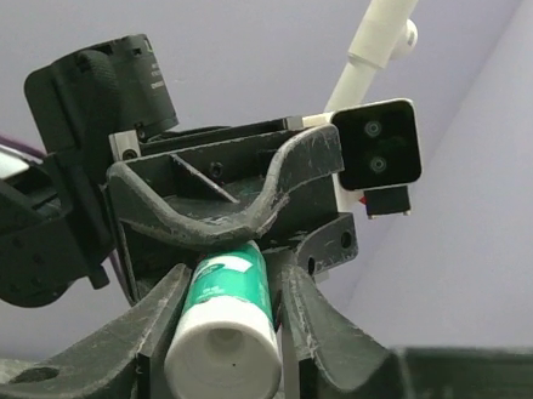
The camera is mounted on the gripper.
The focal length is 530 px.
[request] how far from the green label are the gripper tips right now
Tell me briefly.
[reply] Looks like 0.025 metres.
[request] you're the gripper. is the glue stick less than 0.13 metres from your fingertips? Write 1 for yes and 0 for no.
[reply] 1
